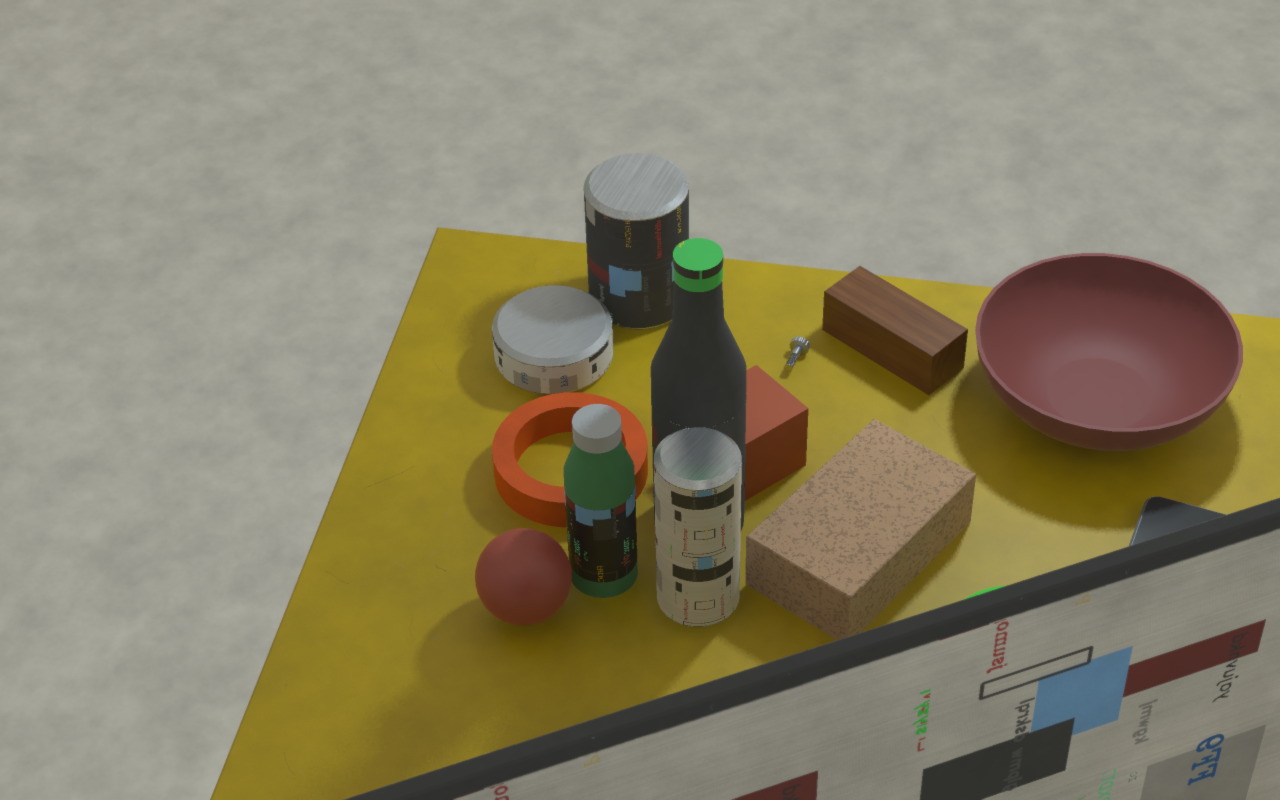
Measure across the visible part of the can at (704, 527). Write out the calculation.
Real span ~ 5.2 cm
Edges: (655, 527), (740, 527)
Span in the image = 740 - 655 = 85 px
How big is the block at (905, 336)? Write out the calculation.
Real span ~ 11.0 cm
Edges: (827, 289), (960, 369)
Span in the image = sqrt((960 - 827)**2 + (369 - 289)**2) = 155 px
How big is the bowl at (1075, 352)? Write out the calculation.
Real span ~ 17.8 cm
Edges: (978, 352), (1242, 352)
Span in the image = 1242 - 978 = 264 px
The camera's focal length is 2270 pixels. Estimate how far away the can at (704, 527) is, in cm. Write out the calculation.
Distance from the camera = focal length * real span / span in the image = 2270 * 5.2 / 85 = 138.9 cm
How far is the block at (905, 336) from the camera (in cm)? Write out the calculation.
Distance from the camera = focal length * real span / span in the image = 2270 * 11.0 / 155 = 161.1 cm
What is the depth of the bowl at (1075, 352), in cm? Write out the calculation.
Distance from the camera = focal length * real span / span in the image = 2270 * 17.8 / 264 = 153.1 cm
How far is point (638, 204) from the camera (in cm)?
157.7
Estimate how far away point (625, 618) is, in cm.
145.0
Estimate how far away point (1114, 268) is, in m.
1.614
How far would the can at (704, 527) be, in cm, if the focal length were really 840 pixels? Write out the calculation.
Distance from the camera = focal length * real span / span in the image = 840 * 5.2 / 85 = 51.4 cm
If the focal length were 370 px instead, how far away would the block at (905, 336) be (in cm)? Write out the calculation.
Distance from the camera = focal length * real span / span in the image = 370 * 11.0 / 155 = 26.3 cm
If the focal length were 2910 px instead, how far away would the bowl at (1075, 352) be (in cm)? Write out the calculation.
Distance from the camera = focal length * real span / span in the image = 2910 * 17.8 / 264 = 196.2 cm
